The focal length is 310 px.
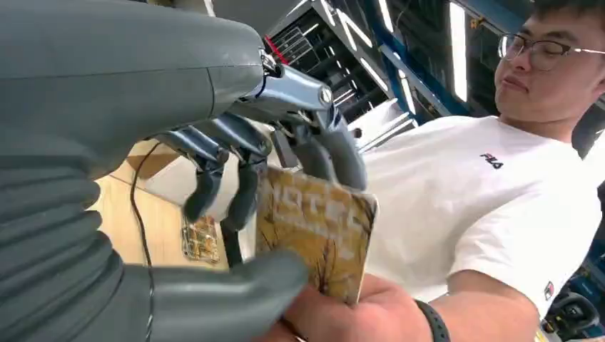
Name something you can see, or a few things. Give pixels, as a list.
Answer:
- card (313, 239)

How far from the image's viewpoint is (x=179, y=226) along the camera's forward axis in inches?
22.64
